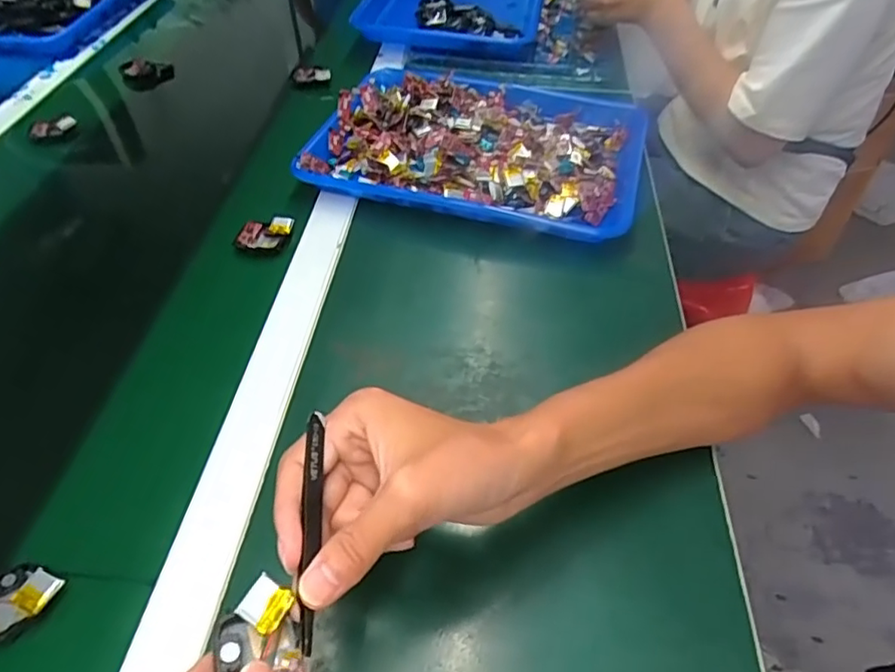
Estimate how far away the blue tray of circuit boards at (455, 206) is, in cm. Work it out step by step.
Opposite edges: (313, 134), (637, 192)
Real span across the line of sight ≈ 35.7 cm
Span in the image = √((637 - 313)² + (192 - 134)²) = 329 px
Focal length ≈ 590 px
Depth = focal length × real span / span in the image = 590 × 35.7 / 329 = 64.0 cm
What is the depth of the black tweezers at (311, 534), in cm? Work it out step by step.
Opposite edges: (314, 411), (307, 656)
Real span across the line of sight ≈ 11.4 cm
Span in the image = √((314 - 307)² + (656 - 411)²) = 245 px
Depth = focal length × real span / span in the image = 590 × 11.4 / 245 = 27.5 cm
